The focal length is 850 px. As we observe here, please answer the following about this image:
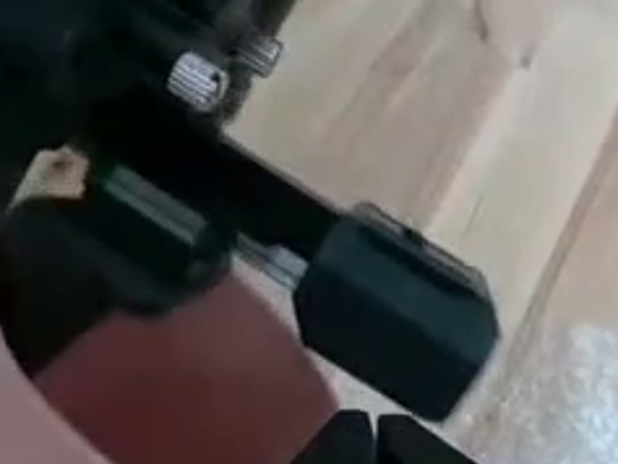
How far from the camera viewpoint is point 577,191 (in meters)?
0.38

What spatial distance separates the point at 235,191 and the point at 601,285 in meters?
0.24

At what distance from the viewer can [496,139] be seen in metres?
0.38

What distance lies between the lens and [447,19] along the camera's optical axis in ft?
1.33

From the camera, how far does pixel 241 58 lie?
15.3 centimetres

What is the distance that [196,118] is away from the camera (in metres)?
0.15

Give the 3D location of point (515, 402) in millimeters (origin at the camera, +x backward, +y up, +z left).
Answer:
(-312, -64, -77)

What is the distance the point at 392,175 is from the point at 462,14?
4.26 inches

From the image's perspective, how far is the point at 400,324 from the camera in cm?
13.7

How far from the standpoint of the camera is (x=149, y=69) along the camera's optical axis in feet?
0.40

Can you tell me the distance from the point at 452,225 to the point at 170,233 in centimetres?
21.1

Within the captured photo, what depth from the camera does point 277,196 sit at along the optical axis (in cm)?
15.0

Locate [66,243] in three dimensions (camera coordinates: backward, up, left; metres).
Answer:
(-0.154, -0.002, 0.044)

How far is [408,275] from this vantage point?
0.467 feet

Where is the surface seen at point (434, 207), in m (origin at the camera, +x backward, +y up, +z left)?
(-0.348, 0.009, -0.051)

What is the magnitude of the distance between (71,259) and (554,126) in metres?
0.29
